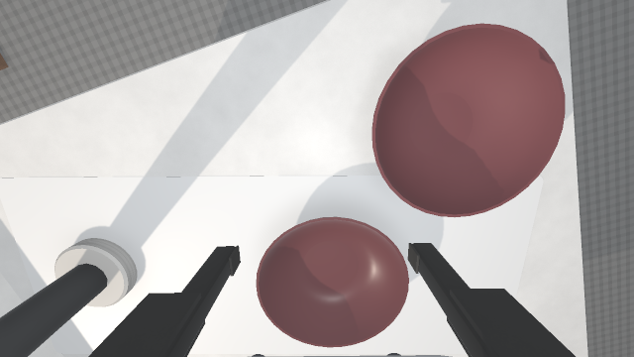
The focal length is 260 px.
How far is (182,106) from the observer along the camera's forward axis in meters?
0.286

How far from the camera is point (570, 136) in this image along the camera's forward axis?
29.2cm

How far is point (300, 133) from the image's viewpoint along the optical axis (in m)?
0.293

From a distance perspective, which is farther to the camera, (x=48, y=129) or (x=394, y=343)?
(x=394, y=343)

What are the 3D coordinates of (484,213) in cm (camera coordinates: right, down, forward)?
(20.4, 4.3, 31.7)

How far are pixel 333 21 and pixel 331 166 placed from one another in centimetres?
14.9

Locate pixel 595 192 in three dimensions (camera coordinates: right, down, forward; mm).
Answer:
(1307, 67, 1227)

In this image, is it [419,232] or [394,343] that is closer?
[419,232]

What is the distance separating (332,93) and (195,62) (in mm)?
147

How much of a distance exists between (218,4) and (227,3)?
0.036 m

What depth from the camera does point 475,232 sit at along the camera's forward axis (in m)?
0.324

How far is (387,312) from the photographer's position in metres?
0.313

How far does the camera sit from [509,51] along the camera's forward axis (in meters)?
0.234

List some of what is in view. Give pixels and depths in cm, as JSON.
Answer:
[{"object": "bowl", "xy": [332, 282], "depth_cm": 34.1}]

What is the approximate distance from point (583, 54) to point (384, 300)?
141.2 centimetres

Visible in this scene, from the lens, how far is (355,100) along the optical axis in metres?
0.283

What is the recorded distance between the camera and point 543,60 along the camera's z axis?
222 millimetres

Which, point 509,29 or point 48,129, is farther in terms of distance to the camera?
point 48,129
